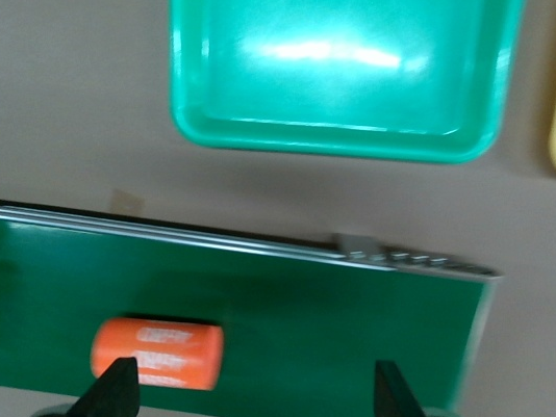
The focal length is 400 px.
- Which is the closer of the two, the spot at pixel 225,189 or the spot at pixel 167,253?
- The spot at pixel 167,253
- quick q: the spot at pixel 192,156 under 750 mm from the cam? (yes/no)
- Yes
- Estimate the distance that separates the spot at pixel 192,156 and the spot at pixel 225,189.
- Approximately 40 mm
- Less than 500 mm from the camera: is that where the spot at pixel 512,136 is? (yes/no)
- Yes
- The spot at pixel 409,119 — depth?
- Approximately 329 mm
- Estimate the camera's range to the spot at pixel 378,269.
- Approximately 290 mm
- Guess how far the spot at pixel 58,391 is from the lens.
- Approximately 332 mm
